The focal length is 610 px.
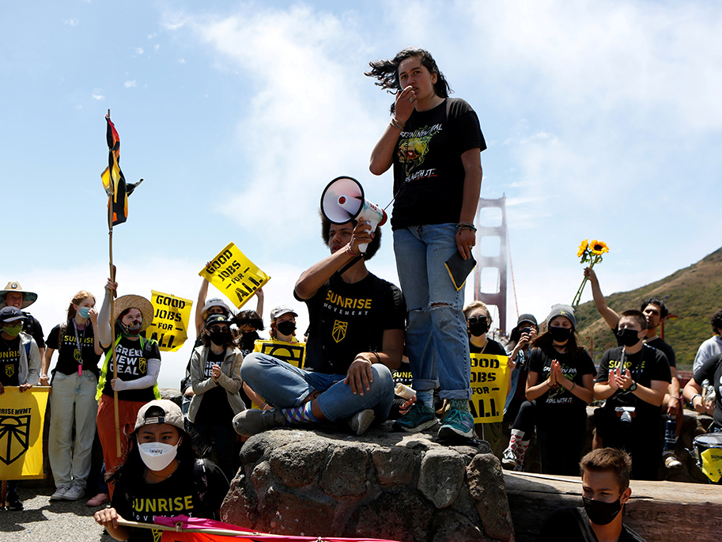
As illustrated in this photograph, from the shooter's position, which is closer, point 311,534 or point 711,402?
point 311,534

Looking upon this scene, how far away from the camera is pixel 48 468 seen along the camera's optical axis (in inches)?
258

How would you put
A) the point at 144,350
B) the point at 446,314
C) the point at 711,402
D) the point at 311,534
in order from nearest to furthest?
1. the point at 311,534
2. the point at 446,314
3. the point at 711,402
4. the point at 144,350

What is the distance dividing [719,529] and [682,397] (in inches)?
126

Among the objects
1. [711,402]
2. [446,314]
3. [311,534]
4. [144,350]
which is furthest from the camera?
[144,350]

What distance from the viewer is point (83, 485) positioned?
5991mm

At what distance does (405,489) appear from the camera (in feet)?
9.76

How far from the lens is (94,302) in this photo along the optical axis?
20.7ft

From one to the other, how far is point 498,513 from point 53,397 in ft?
15.7

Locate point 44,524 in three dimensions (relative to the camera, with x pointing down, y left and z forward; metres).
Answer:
(2.12, 2.65, 5.14)

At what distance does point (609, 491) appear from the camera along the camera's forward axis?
9.61ft

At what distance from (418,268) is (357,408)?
0.93 m

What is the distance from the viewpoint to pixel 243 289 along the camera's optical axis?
7.56m

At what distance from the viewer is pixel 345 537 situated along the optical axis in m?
2.87

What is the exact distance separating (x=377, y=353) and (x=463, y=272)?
69 centimetres

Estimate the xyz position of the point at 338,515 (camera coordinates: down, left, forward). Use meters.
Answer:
(1.18, 0.11, 2.93)

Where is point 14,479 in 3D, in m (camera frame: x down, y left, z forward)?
(1.94, 3.22, 5.71)

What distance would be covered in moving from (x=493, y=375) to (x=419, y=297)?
2.34 metres

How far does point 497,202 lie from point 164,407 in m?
61.6

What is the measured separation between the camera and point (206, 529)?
2.82 metres

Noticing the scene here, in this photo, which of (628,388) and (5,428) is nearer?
(628,388)

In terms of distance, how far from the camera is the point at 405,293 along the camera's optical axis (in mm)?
3748
